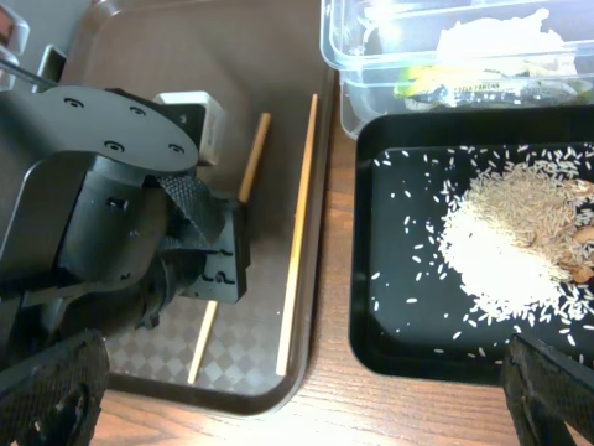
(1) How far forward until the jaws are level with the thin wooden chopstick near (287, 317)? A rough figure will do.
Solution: 18 centimetres more.
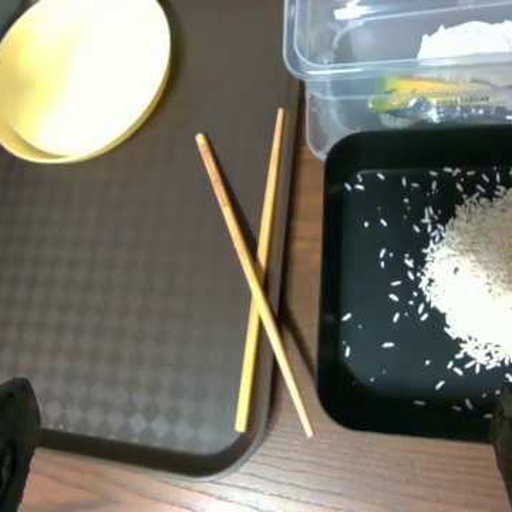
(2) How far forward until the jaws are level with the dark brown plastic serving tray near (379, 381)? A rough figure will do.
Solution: 17 centimetres more.
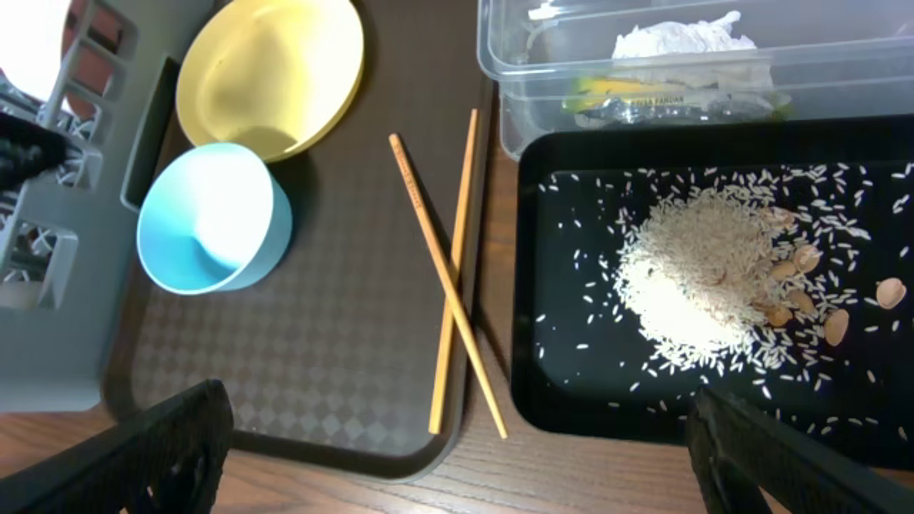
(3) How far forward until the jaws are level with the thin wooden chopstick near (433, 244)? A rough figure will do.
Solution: 23 centimetres more.
